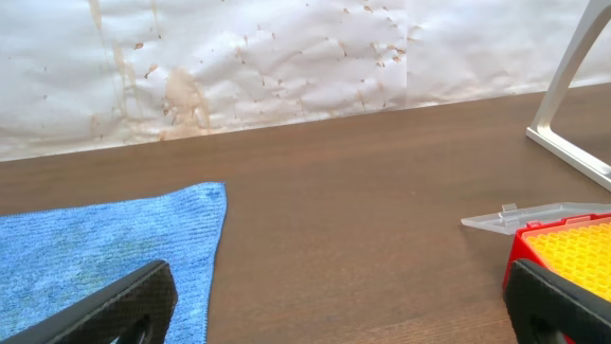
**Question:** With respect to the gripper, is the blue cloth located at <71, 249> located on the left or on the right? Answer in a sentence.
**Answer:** Relative to the gripper, the blue cloth located at <71, 249> is on the left.

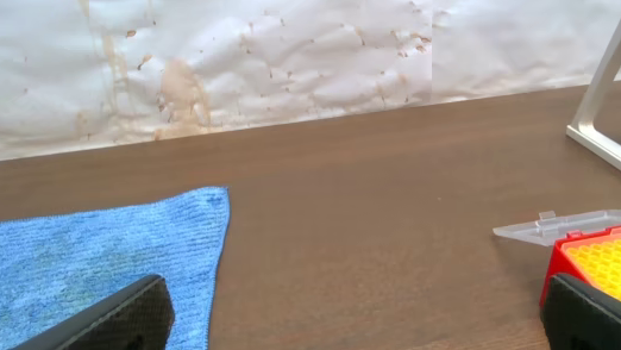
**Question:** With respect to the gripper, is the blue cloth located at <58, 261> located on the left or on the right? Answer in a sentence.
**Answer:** Relative to the gripper, the blue cloth located at <58, 261> is on the left.

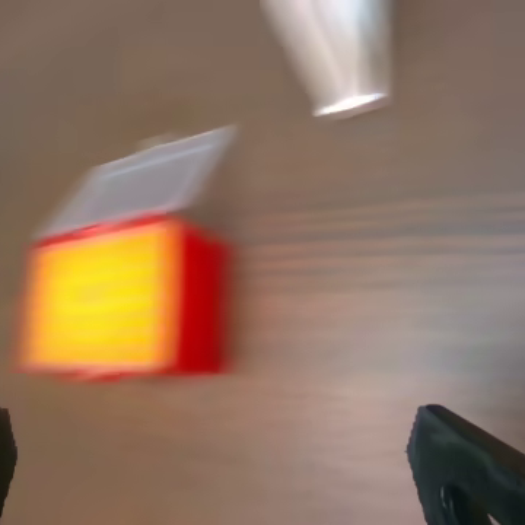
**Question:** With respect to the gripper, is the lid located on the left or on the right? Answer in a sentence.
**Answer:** Relative to the gripper, the lid is on the left.

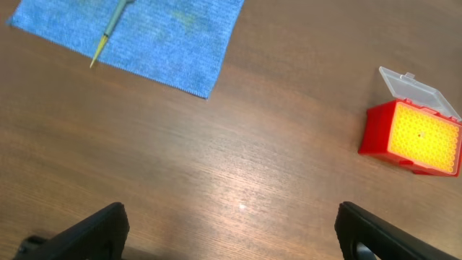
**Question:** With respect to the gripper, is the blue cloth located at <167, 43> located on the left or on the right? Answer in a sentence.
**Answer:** Relative to the gripper, the blue cloth is on the left.

